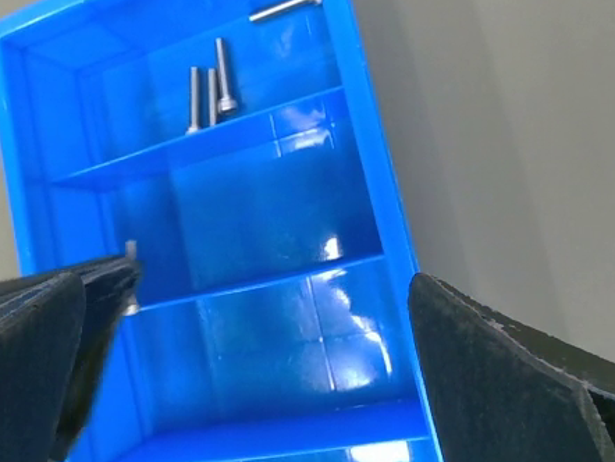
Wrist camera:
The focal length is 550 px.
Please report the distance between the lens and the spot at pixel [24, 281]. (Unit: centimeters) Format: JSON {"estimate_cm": 20.8}
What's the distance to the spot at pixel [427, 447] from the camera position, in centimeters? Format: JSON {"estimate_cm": 30.6}
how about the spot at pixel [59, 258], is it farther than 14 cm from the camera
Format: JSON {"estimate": true}
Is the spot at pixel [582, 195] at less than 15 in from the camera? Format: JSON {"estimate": true}
